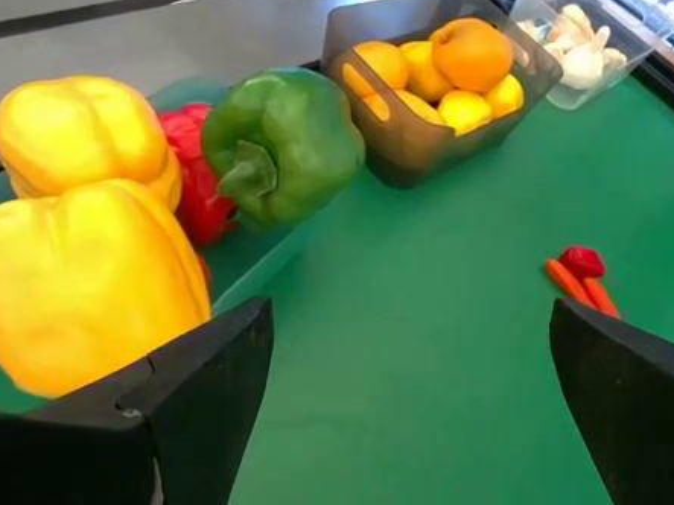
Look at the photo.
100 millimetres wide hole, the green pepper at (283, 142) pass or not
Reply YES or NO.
YES
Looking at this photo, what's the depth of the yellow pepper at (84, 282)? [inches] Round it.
6 inches
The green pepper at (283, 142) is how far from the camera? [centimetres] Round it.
23 centimetres
